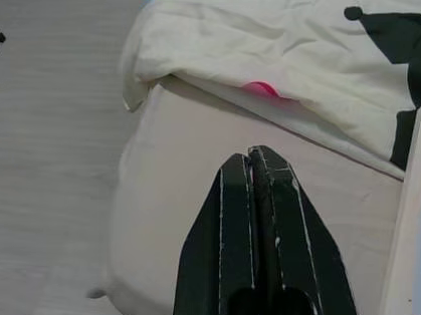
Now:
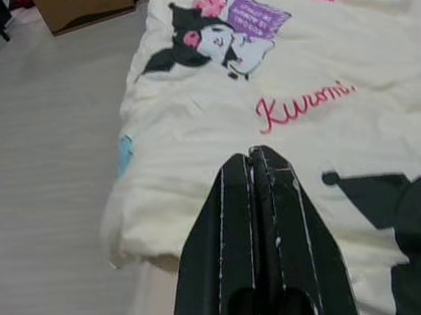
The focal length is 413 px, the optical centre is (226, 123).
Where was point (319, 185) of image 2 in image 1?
[339, 19]
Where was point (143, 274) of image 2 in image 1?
[152, 96]
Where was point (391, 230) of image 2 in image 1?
[405, 66]
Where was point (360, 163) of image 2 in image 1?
[391, 5]
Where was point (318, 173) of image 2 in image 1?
[341, 9]
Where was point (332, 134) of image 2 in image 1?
out of view
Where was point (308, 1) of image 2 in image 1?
out of view
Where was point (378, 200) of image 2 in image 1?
[402, 38]
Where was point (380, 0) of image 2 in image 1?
out of view
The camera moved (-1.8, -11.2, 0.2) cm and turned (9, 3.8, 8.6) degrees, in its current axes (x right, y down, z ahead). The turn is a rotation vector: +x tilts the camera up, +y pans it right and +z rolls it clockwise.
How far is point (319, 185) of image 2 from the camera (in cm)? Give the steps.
In image 1: (339, 19)
Lens distortion: small
Without the rotation = (339, 19) rotated by (-9, -3.8, -8.6) degrees = (296, 74)
Parallax in y = 74 - 185 = -111 px
Pixels from centre = 74 - 123 = -49 px
Depth = (focal length * move down - pixels from centre * move ahead) / parallax = (413 * (-11.2) - (-49) * 0.2) / (-111) = (-4625.6 - (-9.8)) / (-111) = -4615.8 / (-111) = 41.6 cm
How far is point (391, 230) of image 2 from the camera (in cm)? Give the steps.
In image 1: (405, 66)
Lens distortion: small
Without the rotation = (405, 66) rotated by (-9, -3.8, -8.6) degrees = (366, 109)
Parallax in y = 109 - 230 = -121 px
Pixels from centre = 109 - 123 = -14 px
Depth = (focal length * move down - pixels from centre * move ahead) / parallax = (413 * (-11.2) - (-14) * 0.2) / (-121) = (-4625.6 - (-2.8)) / (-121) = -4622.8 / (-121) = 38.2 cm
